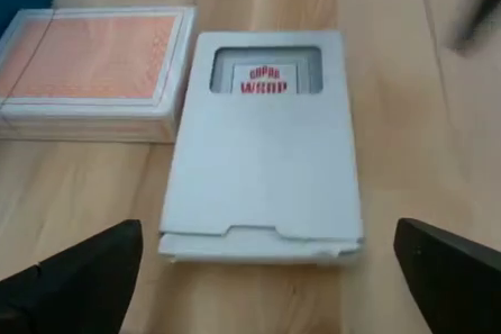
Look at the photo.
- With x set to the orange-backed card pack @ x=82, y=74's center column, would img[:, x:] contain the white card pack @ x=262, y=146's center?
(1) yes
(2) no
- 1
- If the white card pack @ x=262, y=146 is towed to the left on screen, is it being pulled toward the orange-backed card pack @ x=82, y=74?
(1) no
(2) yes
- 2
